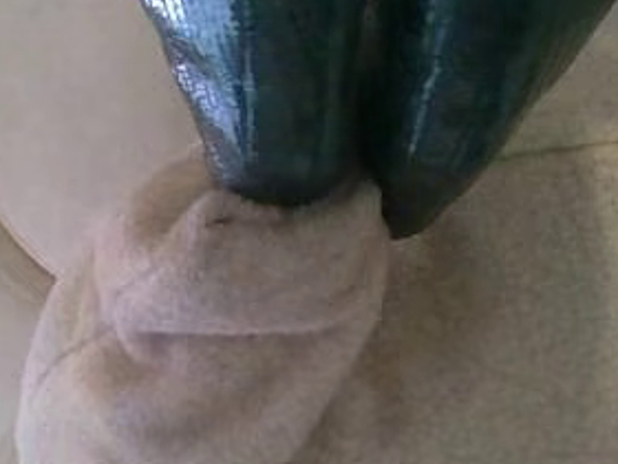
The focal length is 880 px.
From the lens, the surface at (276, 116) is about 0.067 m away.
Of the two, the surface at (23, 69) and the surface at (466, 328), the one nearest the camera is the surface at (466, 328).
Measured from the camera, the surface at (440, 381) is 0.103 m away.
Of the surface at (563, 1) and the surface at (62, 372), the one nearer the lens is the surface at (563, 1).
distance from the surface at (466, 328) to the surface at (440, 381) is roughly 0.007 m
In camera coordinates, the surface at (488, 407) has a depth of 0.103 m.
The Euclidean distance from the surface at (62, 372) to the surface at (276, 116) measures 0.051 m.
